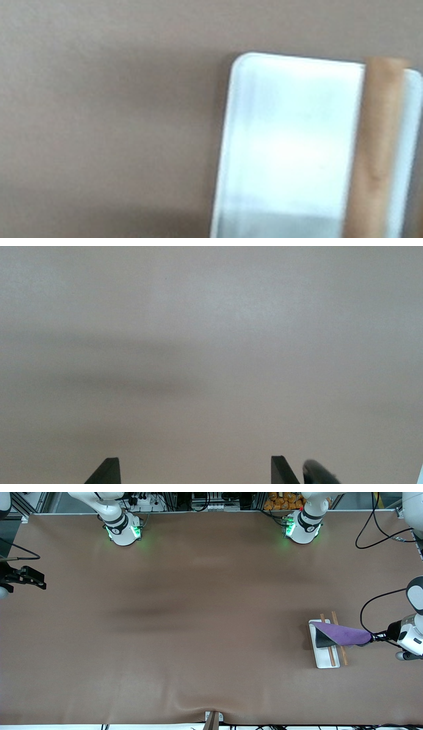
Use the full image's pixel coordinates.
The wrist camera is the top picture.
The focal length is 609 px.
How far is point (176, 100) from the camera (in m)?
0.333
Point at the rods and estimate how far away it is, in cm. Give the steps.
Pixel: (373, 157)
Endpoints: (352, 168), (392, 174)
Apparent size = √((392 − 352)² + (174 − 168)²) = 40 px
Physical size ≈ 1.9 cm
Depth = focal length × physical size ÷ apparent size = 609 × 1.9 ÷ 40 = 28.9 cm
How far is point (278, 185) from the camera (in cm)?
33.6
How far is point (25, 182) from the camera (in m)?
0.339
